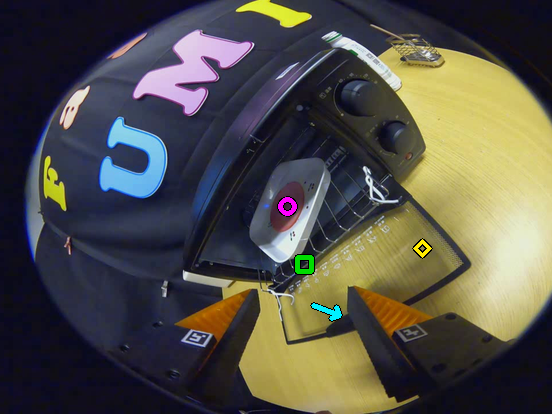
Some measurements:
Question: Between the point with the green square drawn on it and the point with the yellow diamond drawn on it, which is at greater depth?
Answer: The point with the green square drawn on it.

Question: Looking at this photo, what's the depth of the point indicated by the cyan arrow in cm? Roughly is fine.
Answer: 20 cm.

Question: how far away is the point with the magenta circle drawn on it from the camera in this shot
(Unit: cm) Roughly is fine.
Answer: 24 cm.

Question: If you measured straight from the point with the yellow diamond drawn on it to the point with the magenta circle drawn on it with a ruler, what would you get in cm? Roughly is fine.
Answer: 17 cm.

